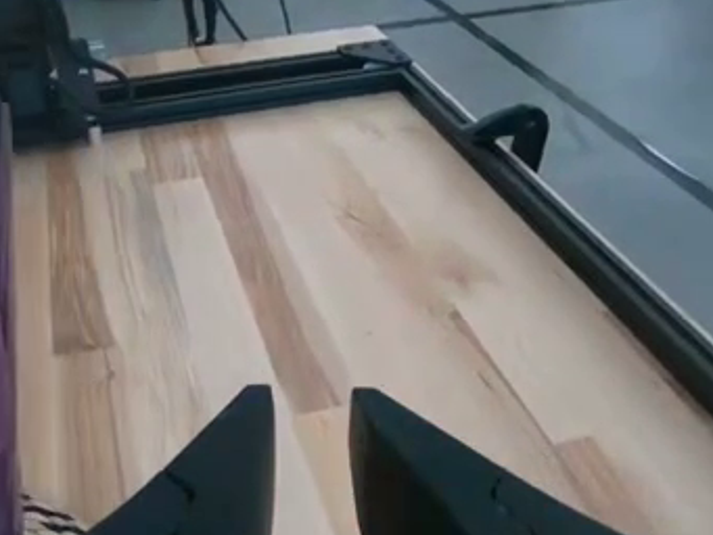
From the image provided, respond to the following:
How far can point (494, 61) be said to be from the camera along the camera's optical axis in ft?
9.630

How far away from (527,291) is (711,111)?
251.6 cm

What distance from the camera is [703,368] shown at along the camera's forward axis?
41.4 cm

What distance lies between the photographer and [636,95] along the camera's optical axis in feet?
8.986

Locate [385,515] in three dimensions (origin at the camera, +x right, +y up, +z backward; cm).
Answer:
(0.3, -3.1, -8.6)

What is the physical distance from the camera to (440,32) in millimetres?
3170

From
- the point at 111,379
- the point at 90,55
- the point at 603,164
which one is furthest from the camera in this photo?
the point at 603,164

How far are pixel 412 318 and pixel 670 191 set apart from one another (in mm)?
2014

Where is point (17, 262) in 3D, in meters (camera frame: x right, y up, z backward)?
(-0.249, 0.004, -0.467)

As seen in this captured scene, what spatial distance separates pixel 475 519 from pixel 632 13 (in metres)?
3.742

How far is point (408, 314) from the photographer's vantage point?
1.496 ft

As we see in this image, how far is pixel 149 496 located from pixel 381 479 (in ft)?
0.108

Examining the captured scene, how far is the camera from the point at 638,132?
2.509 meters

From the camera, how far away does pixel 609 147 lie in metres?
2.425

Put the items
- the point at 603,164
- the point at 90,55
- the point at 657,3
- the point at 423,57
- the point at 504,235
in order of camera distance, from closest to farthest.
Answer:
1. the point at 504,235
2. the point at 90,55
3. the point at 603,164
4. the point at 423,57
5. the point at 657,3

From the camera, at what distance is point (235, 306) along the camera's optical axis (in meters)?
0.449

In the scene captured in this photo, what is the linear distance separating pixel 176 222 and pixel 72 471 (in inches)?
9.15

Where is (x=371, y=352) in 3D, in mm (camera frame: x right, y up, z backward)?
(8, -53, -426)

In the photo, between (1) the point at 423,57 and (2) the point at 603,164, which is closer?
(2) the point at 603,164

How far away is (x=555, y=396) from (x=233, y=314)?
0.202 m

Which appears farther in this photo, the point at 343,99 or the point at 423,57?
the point at 423,57

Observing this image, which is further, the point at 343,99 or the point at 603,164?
the point at 603,164

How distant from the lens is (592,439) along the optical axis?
0.386m
